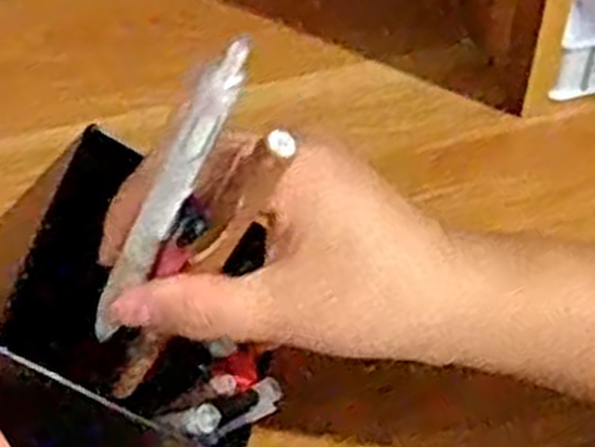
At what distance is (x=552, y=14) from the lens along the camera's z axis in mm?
537

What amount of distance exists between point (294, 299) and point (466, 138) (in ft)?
0.91

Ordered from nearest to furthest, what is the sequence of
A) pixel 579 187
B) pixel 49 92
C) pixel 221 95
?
pixel 221 95, pixel 579 187, pixel 49 92

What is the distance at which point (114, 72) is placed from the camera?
2.106 feet

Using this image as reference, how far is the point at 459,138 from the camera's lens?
0.59 metres

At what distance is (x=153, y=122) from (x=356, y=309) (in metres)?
0.31

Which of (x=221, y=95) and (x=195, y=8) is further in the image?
(x=195, y=8)

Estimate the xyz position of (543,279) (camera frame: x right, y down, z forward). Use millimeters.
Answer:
(86, 20, 358)

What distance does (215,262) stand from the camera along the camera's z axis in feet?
1.12

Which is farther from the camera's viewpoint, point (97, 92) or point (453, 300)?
point (97, 92)

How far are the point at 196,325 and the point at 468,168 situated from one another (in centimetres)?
28.7

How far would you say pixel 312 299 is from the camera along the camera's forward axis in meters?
0.34

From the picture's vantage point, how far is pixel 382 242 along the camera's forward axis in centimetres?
34.4

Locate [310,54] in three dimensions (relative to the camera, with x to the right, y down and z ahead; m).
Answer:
(0.008, -0.105, 0.644)

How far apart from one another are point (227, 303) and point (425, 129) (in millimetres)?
284

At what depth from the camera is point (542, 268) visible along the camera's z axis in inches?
14.22

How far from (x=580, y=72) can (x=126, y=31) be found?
0.28 meters

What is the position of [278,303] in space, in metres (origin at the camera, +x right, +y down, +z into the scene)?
(-0.006, 0.026, 0.341)

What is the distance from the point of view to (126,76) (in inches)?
25.17

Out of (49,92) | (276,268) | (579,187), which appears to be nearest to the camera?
(276,268)

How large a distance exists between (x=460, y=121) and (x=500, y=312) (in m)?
0.26

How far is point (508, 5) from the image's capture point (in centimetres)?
59.3

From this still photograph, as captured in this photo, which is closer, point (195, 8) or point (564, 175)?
point (564, 175)
